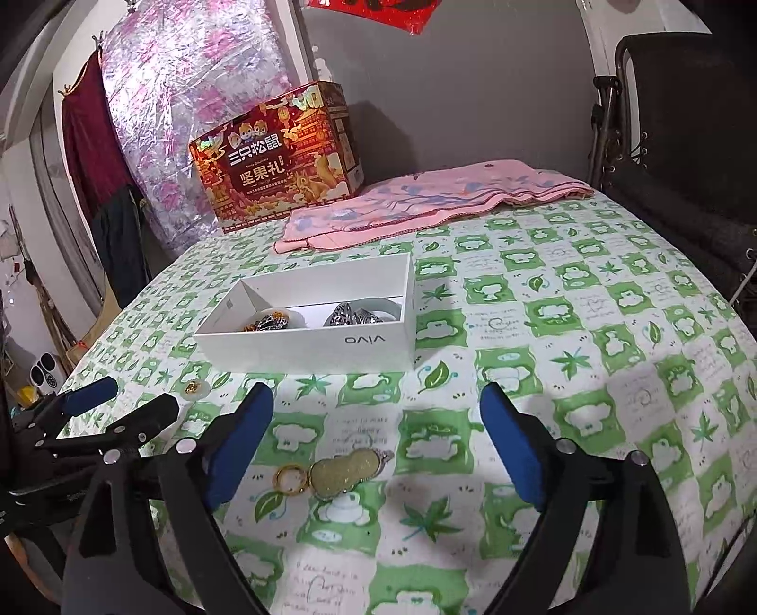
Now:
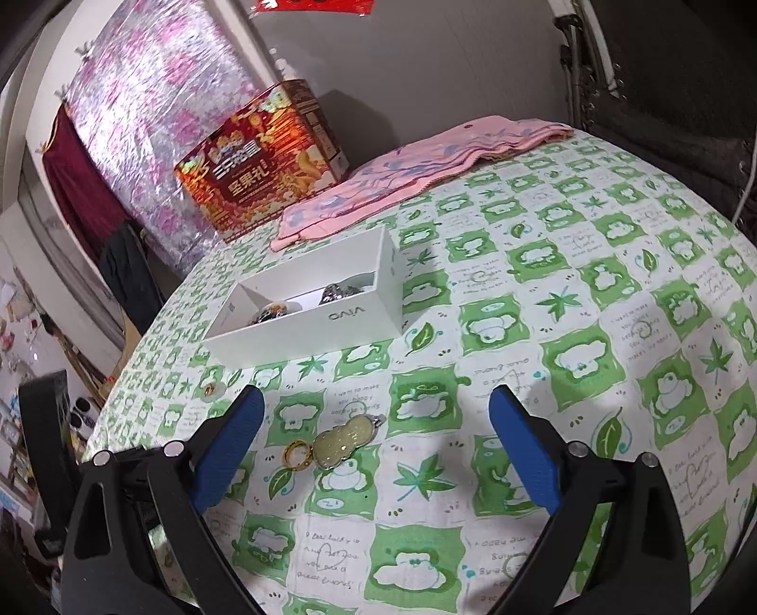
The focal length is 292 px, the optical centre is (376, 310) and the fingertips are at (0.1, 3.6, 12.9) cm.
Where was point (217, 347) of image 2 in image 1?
[209, 343]
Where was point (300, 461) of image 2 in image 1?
[294, 487]
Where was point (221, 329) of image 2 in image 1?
[217, 326]
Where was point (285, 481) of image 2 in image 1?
[274, 505]
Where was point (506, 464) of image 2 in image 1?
[513, 512]
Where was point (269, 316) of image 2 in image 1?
[271, 323]
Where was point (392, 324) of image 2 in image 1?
[407, 358]
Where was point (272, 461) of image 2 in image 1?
[260, 480]
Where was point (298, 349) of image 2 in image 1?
[298, 364]
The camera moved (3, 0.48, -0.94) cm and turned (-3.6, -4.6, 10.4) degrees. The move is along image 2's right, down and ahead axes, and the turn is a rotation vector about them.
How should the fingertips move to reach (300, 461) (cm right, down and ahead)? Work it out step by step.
Match in image 1: (294, 487)
Lens distortion: large, but it mostly cancels out here
Corrected for the turn = (294, 487) rotated by (3.6, 4.6, -10.4) degrees = (351, 470)
Parallax in x = 351 - 300 = 51 px
Pixels from centre = 351 - 376 = -25 px
Depth = (focal length * move right - pixels from centre * move ahead) / parallax = (292 * 3 - (-25) * (-0.94)) / 51 = (876 - 23.5) / 51 = 852.5 / 51 = 16.7 cm
Right of the camera: about -4.9 cm
Down from the camera: about 9.9 cm
From the fingertips = (right, down, depth) - fingertips = (-4.9, 9.9, 16.7) - (0.1, 3.6, 12.9) = (-5.0, 6.3, 3.8) cm
Between the fingers? no
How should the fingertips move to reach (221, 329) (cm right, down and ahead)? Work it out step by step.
Match in image 1: (217, 326)
Lens distortion: large, but it mostly cancels out here
Corrected for the turn = (217, 326) rotated by (3.6, 4.6, -10.4) degrees = (250, 333)
Parallax in x = 250 - 221 = 29 px
Pixels from centre = 250 - 376 = -126 px
Depth = (focal length * move right - pixels from centre * move ahead) / parallax = (292 * 3 - (-126) * (-0.94)) / 29 = (876 - 118.44) / 29 = 757.56 / 29 = 26.1 cm
Right of the camera: about -15.5 cm
Down from the camera: about 1.9 cm
From the fingertips = (right, down, depth) - fingertips = (-15.5, 1.9, 26.1) - (0.1, 3.6, 12.9) = (-15.6, -1.7, 13.2) cm
Between the fingers? no
